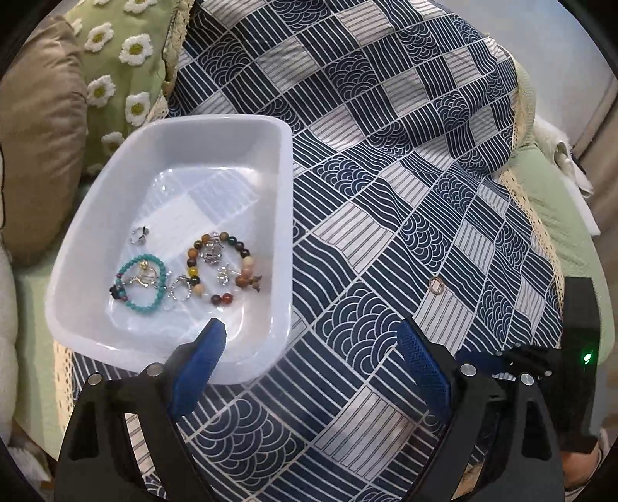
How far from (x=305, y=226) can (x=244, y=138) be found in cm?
13.9

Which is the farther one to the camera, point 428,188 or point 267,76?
point 428,188

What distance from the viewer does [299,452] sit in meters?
0.145

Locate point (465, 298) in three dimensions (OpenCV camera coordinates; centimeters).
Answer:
(19.6, 5.8, 24.7)

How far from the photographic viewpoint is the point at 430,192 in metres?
0.344

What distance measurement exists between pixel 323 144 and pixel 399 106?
161mm

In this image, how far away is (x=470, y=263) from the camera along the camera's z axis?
0.912 feet

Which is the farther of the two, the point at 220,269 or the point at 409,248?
the point at 409,248

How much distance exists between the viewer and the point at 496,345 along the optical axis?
216 mm

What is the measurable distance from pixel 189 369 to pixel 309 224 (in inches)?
8.37

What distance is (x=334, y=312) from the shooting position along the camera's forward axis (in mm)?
216

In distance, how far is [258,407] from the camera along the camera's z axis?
159mm

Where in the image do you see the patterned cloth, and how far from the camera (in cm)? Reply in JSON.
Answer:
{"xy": [386, 193], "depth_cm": 30.9}

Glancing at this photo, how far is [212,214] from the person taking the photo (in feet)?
0.826

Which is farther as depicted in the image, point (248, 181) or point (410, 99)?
point (410, 99)

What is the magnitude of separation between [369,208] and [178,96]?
0.342 meters

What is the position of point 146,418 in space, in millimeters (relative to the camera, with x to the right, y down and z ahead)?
(-46, 47, 43)

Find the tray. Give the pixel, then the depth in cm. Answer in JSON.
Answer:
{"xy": [278, 216], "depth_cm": 17.8}

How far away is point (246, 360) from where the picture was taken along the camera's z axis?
0.395 ft
